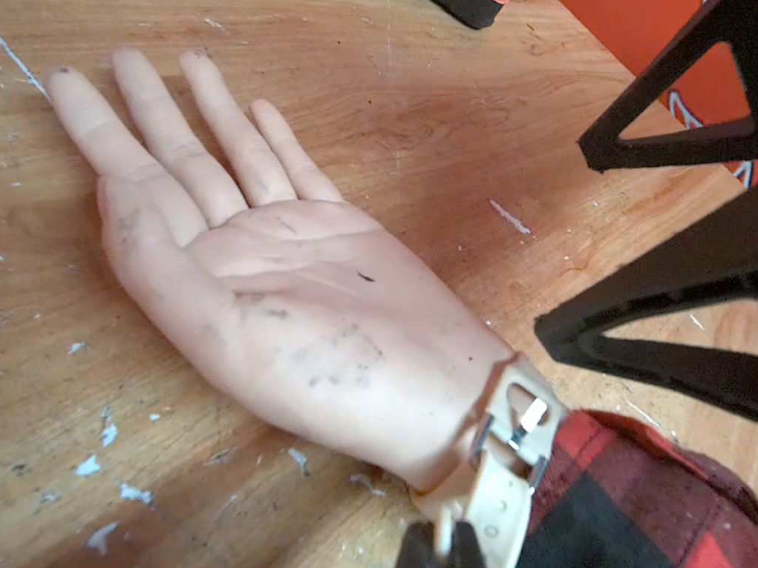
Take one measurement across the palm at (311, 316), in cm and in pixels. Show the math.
Physical size: about 16.7 cm
Endpoints: (72, 72), (447, 454)
Apparent size = sqrt((447 - 72)^2 + (454 - 72)^2) = 535 px
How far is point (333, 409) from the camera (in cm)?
12.8
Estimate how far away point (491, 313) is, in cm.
22.8
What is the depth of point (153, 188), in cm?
15.2
